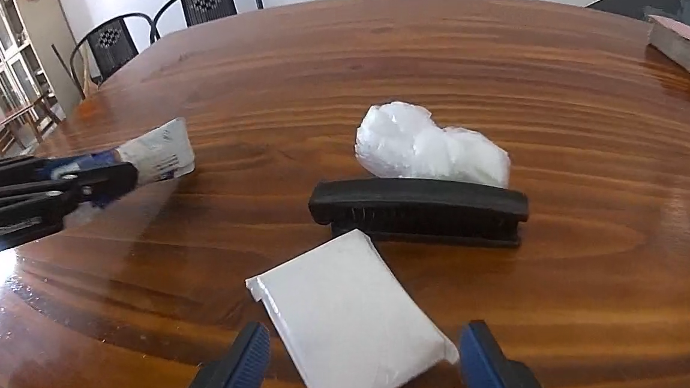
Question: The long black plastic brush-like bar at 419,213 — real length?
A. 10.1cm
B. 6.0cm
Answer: A

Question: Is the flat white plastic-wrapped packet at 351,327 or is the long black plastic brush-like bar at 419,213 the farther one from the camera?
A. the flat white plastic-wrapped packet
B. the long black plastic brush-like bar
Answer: B

